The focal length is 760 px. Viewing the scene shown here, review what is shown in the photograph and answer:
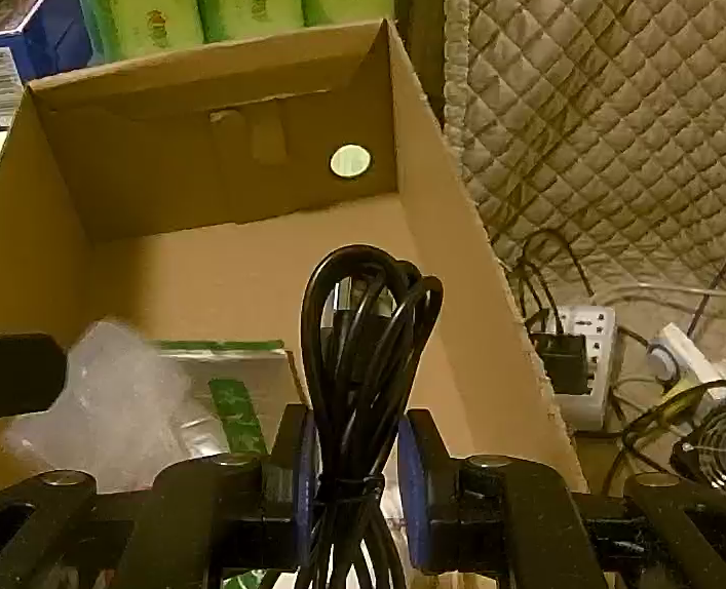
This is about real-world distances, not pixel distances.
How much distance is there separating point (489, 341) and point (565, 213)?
1.756 feet

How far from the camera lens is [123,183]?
45.3 centimetres

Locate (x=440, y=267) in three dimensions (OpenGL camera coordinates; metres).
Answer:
(0.040, 0.014, -0.395)

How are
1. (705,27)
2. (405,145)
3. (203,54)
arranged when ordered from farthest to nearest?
(705,27), (405,145), (203,54)

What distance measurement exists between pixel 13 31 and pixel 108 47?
0.079 meters

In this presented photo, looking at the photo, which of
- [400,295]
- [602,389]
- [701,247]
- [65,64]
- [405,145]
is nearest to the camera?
[400,295]

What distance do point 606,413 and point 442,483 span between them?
0.691 meters

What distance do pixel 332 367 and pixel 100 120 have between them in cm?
32.9

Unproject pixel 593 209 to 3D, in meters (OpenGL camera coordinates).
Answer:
(0.247, 0.089, -0.796)

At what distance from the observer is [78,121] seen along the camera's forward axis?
1.358 ft

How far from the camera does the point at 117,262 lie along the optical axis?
47.1 centimetres

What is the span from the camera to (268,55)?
0.406 meters

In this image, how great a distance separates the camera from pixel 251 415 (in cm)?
35.5

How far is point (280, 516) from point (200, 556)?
2.0 cm

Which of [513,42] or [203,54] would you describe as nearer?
[203,54]

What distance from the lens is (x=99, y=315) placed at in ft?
1.451

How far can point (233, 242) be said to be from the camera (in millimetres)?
480

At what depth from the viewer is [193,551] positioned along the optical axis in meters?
0.075

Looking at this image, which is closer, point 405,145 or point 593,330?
point 405,145

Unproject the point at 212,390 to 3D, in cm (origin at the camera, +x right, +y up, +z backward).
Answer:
(-7.2, -4.6, -36.1)

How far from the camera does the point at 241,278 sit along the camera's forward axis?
45.8cm

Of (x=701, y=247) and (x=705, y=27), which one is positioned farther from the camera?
(x=701, y=247)

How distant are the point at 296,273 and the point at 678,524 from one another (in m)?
0.391
